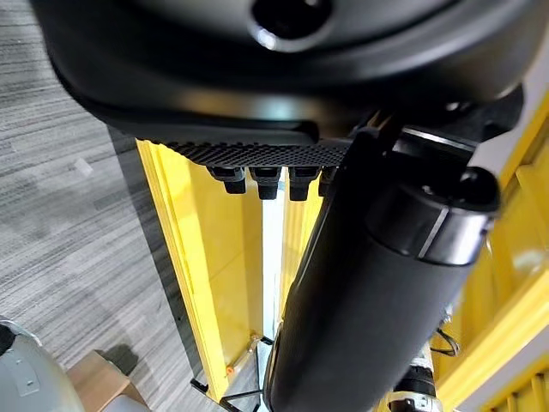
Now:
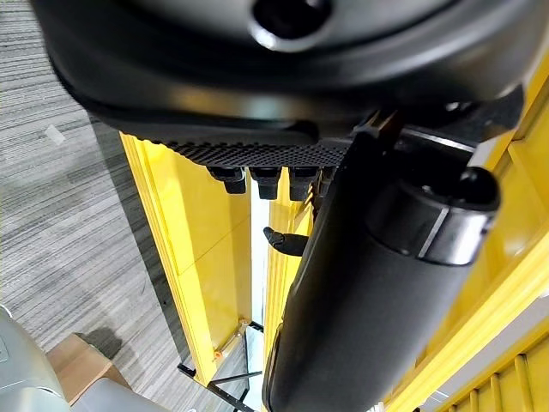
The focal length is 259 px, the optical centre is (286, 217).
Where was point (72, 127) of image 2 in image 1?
[99, 159]
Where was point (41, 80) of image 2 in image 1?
[72, 118]
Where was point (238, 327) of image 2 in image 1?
[250, 342]
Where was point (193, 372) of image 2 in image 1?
[205, 387]
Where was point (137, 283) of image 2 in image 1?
[154, 301]
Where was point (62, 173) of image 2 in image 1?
[88, 201]
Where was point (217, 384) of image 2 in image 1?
[229, 401]
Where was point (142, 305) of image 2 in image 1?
[158, 321]
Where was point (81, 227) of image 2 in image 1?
[104, 249]
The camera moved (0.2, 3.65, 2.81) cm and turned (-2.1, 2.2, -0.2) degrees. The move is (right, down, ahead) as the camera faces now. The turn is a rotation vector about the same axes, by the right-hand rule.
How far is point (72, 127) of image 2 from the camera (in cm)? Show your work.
Same point in image 1: (99, 159)
Lens distortion: small
Corrected for the turn = (99, 159) rotated by (2.1, -2.2, 0.2) degrees = (82, 146)
Parallax in y = 146 - 127 = 19 px
Pixels from centre = 146 - 217 = -71 px
Depth = (focal length × move down - pixels from centre × move ahead) / parallax = (259 × 3.65 - (-71) × 2.81) / 19 = (945.35 - (-199.51)) / 19 = 1144.86 / 19 = 60.3 cm
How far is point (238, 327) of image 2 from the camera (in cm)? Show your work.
Same point in image 1: (250, 342)
Lens distortion: small
Corrected for the turn = (250, 342) rotated by (2.1, -2.2, 0.2) degrees = (240, 331)
Parallax in y = 331 - 327 = 4 px, too small to triangulate
Depth by eye ≈ 131.8 cm
